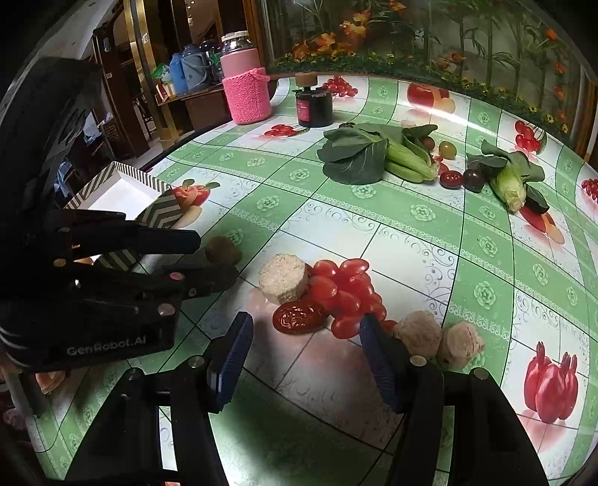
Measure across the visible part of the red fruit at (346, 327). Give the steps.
Real size ≈ 1.3 cm
Edges: (345, 315), (348, 338)
Size in the image = √((348 - 345)² + (338 - 315)²) = 23 px
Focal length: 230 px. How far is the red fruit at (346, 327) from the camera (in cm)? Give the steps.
Distance = focal length · real size / size in the image = 230 · 1.3 / 23 = 13.0 cm
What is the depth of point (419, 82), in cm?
73.7
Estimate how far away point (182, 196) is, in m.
0.232
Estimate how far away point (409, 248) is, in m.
0.156
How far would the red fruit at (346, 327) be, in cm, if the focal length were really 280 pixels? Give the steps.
Distance = focal length · real size / size in the image = 280 · 1.3 / 23 = 15.8 cm
